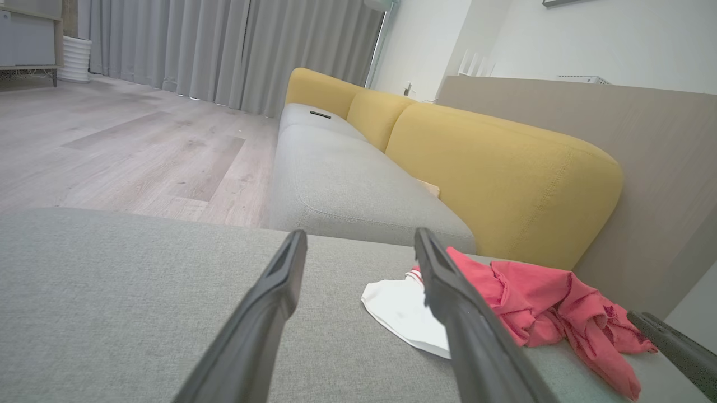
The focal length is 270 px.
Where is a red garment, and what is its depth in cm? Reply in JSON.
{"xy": [549, 308], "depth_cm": 35.1}
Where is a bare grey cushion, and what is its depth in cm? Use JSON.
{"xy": [344, 193], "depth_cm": 70.5}
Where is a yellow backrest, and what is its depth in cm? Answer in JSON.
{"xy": [529, 182], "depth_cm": 73.6}
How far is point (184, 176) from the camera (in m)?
1.30
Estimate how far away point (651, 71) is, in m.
0.92
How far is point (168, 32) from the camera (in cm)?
282.4
